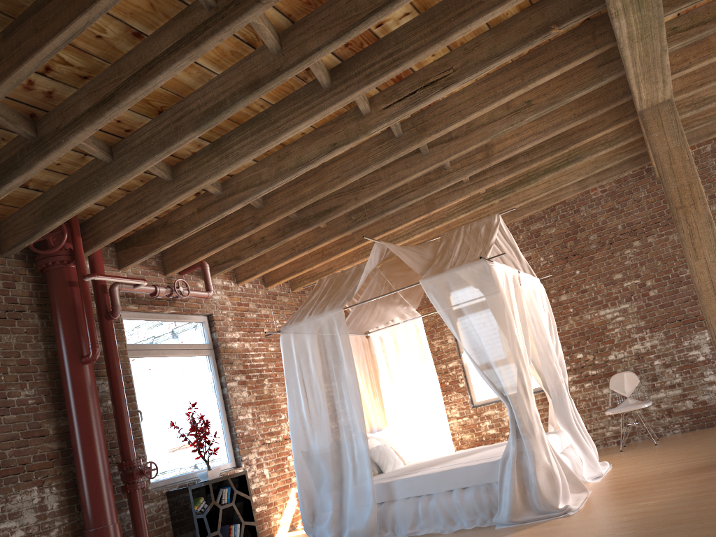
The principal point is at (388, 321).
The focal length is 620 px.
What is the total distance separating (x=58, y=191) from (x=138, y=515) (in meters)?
2.79

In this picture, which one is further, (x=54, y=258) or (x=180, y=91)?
(x=54, y=258)

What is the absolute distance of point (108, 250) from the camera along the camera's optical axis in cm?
616

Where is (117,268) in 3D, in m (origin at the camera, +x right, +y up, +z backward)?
(-2.73, 0.54, -6.19)

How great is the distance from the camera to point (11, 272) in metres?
5.20

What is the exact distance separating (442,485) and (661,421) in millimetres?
3821

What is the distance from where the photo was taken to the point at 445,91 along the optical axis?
466 cm

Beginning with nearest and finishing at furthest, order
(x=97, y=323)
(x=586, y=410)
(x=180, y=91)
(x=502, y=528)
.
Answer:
(x=180, y=91), (x=502, y=528), (x=97, y=323), (x=586, y=410)

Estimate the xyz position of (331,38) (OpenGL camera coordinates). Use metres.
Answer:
(-0.35, 1.71, -3.73)

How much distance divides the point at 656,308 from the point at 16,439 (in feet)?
23.1

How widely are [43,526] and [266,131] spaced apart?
11.6ft

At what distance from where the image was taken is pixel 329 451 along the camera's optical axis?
18.7 ft

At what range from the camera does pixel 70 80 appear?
379 centimetres

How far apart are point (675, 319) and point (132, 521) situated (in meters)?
6.47

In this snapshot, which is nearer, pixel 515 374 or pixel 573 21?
pixel 573 21

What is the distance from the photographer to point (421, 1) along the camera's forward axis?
4008 millimetres

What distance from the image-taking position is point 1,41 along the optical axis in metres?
3.28

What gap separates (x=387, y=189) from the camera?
6.19 meters

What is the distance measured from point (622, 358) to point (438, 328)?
2.58 metres

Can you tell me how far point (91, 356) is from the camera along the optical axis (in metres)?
5.15

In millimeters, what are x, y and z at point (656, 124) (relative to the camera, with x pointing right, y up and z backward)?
(2335, 1731, -5400)

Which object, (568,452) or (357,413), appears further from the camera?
(568,452)

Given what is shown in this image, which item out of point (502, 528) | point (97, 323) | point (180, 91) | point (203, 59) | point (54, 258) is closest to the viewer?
point (203, 59)
